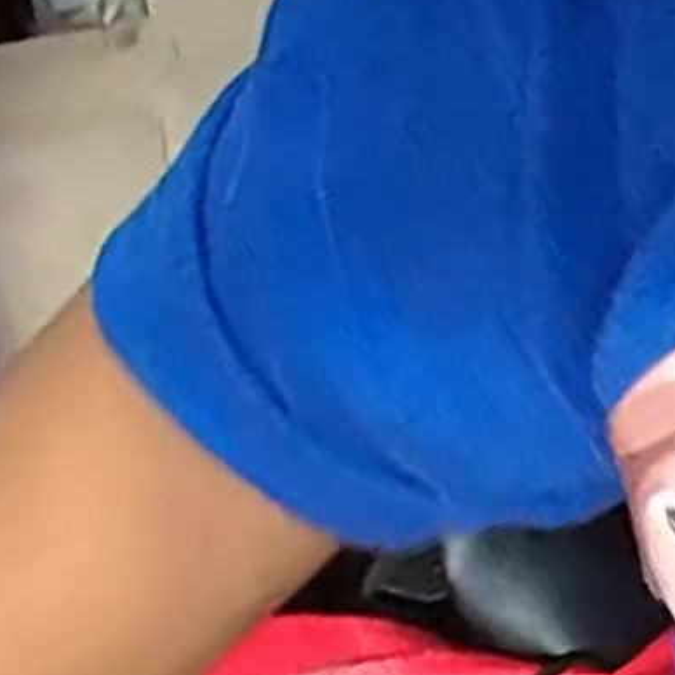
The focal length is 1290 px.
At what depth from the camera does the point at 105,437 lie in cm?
30.7

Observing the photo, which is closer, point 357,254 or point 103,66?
point 357,254

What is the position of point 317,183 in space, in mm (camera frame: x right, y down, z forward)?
(-4, -27, 227)

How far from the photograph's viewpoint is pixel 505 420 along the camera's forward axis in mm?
242

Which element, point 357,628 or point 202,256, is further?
point 357,628

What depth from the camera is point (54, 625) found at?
31.2 centimetres

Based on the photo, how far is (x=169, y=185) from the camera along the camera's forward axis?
0.30m

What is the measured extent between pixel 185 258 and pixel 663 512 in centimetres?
15.5

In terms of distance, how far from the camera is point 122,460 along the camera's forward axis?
308 mm

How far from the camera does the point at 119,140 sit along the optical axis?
0.62 m

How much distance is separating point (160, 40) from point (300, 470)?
440 mm

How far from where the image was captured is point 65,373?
1.022 feet

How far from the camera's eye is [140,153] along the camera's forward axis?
629 mm

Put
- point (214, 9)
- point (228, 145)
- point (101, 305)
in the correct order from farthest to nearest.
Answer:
point (214, 9) → point (101, 305) → point (228, 145)

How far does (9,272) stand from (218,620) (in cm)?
34.9

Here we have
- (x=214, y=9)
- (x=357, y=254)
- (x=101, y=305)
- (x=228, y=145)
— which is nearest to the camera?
(x=357, y=254)

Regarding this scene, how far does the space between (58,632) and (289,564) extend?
61mm

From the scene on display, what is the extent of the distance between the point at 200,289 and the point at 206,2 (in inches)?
17.87

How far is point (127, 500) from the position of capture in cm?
30.8

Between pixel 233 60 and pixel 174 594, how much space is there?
0.41 m

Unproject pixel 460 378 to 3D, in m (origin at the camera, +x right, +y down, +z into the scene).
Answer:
(0.023, 0.007, 0.239)

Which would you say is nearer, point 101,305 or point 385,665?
point 101,305

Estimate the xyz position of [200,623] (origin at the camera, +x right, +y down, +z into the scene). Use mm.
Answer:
(-34, 72, 331)
